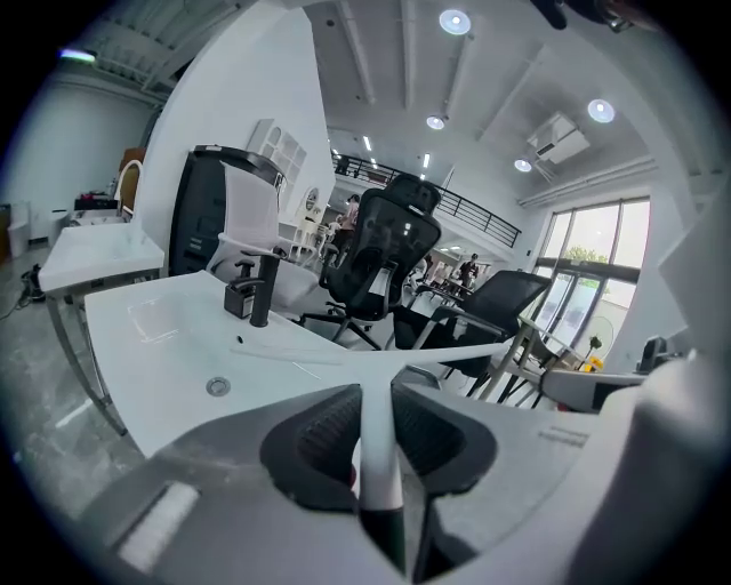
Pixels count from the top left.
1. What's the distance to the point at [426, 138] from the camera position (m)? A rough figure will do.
Its depth is about 4.11 m.
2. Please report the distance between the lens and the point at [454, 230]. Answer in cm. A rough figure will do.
Estimated at 474 cm.
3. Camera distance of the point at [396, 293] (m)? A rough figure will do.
Depth: 1.06 m.
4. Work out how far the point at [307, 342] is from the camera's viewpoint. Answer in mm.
That's 397 mm.
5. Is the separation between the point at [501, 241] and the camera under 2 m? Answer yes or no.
No
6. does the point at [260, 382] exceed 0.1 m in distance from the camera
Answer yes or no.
Yes
